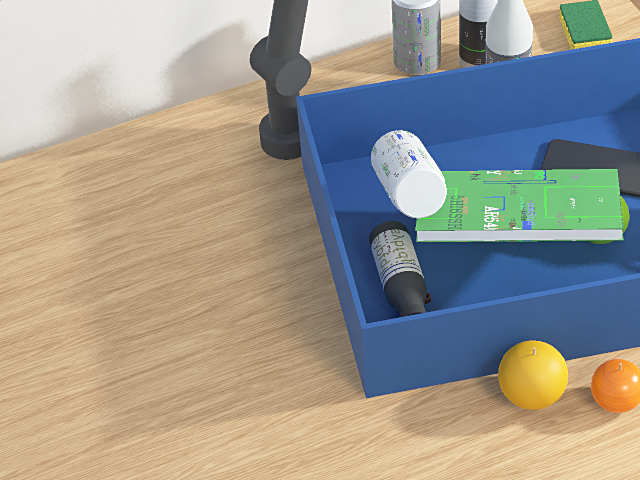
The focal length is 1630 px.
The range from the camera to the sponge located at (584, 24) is 2.27 meters.
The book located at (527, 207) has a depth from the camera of 1.91 meters.
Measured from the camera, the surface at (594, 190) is 1.94 meters away.
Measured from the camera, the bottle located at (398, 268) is 1.93 meters away.
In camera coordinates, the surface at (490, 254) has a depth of 2.00 meters.
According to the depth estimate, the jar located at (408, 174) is 1.87 meters from the camera.
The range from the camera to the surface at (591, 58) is 2.09 meters.
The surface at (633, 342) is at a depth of 1.88 meters.
